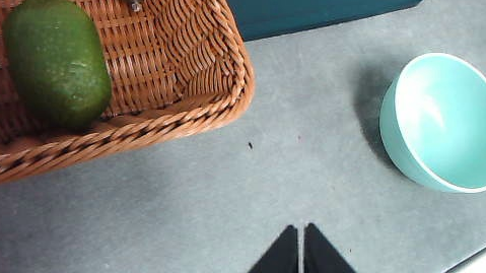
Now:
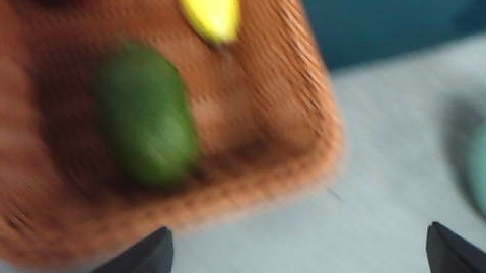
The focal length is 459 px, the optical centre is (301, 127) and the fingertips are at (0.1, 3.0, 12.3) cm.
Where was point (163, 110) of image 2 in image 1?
[75, 52]
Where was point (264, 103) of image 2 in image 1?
[176, 53]
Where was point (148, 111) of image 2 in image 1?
[60, 52]
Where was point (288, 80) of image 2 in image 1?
[200, 30]
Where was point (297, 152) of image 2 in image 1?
[208, 95]
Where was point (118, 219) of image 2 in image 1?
[28, 155]
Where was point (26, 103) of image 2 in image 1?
out of view
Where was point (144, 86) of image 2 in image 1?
[56, 29]
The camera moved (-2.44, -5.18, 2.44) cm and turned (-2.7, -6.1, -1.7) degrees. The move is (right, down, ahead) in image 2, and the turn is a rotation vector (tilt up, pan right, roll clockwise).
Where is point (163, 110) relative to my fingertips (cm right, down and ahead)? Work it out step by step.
In image 1: (75, 52)
Lens distortion: small
Corrected for the turn = (75, 52) rotated by (2.7, 6.1, 1.7) degrees = (134, 28)
Shift in y = 28 − 110 = -82 px
Pixels from centre = 28 − 127 = -99 px
Depth = (focal length × move down − pixels from centre × move ahead) / shift = (459 × (-5.18) − (-99) × 2.44) / (-82) = (-2377.62 − (-241.56)) / (-82) = -2136.06 / (-82) = 26.0 cm
Right of the camera = (x − centre x) × depth / focal length = (163 − 301) × 26.0 / 459 = -7.8 cm
Down from the camera = (y − centre y) × depth / focal length = (110 − 127) × 26.0 / 459 = -1.0 cm
Offset = (right, down, depth) − fingertips = (-7.8, -1.0, 26.0) − (0.1, 3.0, 12.3) = (-7.9, -4.0, 13.7) cm
Between the fingers? no
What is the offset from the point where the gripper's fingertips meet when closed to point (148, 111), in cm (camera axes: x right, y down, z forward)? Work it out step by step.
In image 1: (60, 52)
Lens distortion: small
Corrected for the turn = (60, 52) rotated by (2.7, 6.1, 1.7) degrees = (120, 28)
Shift in y = 28 − 111 = -83 px
Pixels from centre = 28 − 127 = -99 px
Depth = (focal length × move down − pixels from centre × move ahead) / shift = (459 × (-5.18) − (-99) × 2.44) / (-83) = (-2377.62 − (-241.56)) / (-83) = -2136.06 / (-83) = 25.7 cm
Right of the camera = (x − centre x) × depth / focal length = (148 − 301) × 25.7 / 459 = -8.6 cm
Down from the camera = (y − centre y) × depth / focal length = (111 − 127) × 25.7 / 459 = -0.9 cm
Offset = (right, down, depth) − fingertips = (-8.6, -0.9, 25.7) − (0.1, 3.0, 12.3) = (-8.7, -3.9, 13.4) cm
Between the fingers? no
